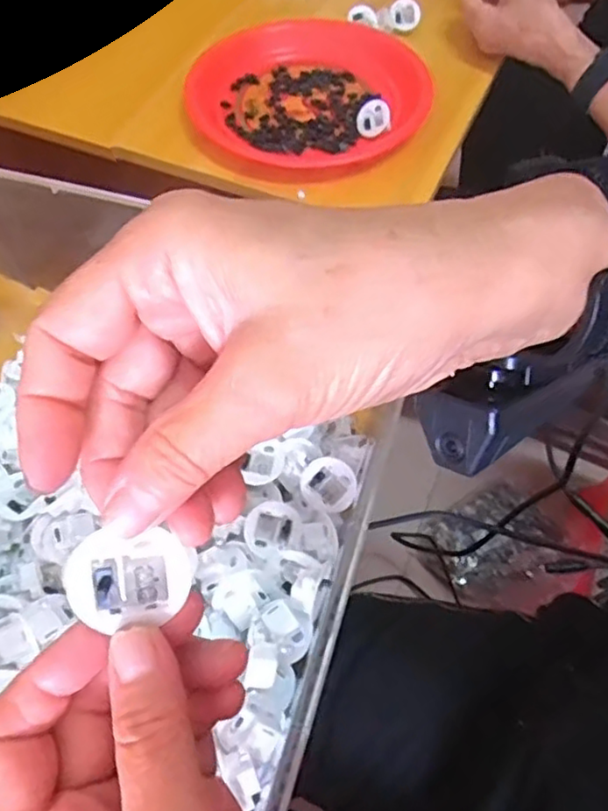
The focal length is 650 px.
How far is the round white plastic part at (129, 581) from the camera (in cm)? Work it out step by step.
Edges: (62, 581), (193, 581)
Real size ≈ 3.8 cm
Size in the image = 193 − 62 = 131 px
Depth = focal length × real size ÷ size in the image = 650 × 3.8 ÷ 131 = 18.9 cm
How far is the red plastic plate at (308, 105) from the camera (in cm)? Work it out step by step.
Edges: (183, 95), (433, 95)
Real size ≈ 24.6 cm
Size in the image = 433 − 183 = 250 px
Depth = focal length × real size ÷ size in the image = 650 × 24.6 ÷ 250 = 64.0 cm
